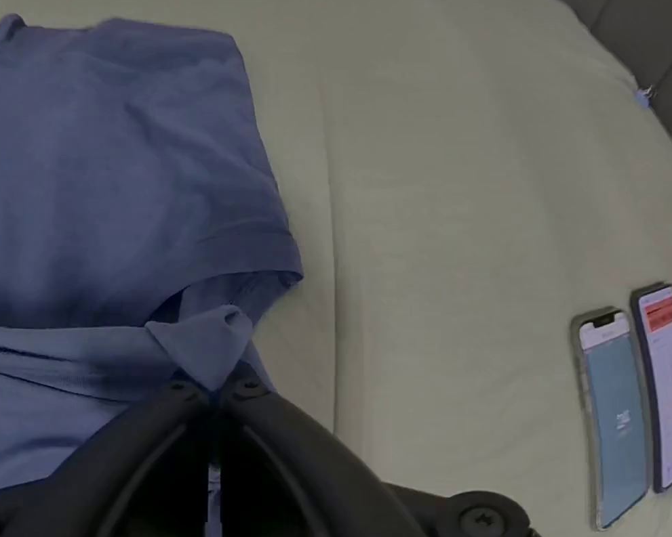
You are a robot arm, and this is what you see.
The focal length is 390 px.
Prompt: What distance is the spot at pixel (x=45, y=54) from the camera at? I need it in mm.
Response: 185 mm

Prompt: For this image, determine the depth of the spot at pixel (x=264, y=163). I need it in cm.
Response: 19.5 cm

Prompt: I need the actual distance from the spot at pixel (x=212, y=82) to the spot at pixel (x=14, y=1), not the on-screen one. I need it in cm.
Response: 27.2 cm

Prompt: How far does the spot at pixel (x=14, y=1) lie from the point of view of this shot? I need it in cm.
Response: 21.4 cm

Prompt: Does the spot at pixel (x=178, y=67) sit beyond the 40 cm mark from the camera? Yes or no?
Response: No

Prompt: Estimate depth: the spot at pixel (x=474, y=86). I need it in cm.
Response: 28.6 cm

